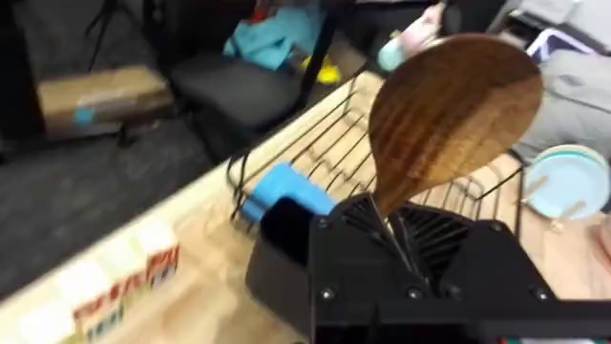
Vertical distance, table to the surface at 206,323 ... 0.00 m.
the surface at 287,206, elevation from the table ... 0.12 m.
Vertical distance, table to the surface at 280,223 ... 0.10 m.
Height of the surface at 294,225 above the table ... 0.10 m.
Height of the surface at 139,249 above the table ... 0.06 m.
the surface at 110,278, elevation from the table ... 0.06 m.
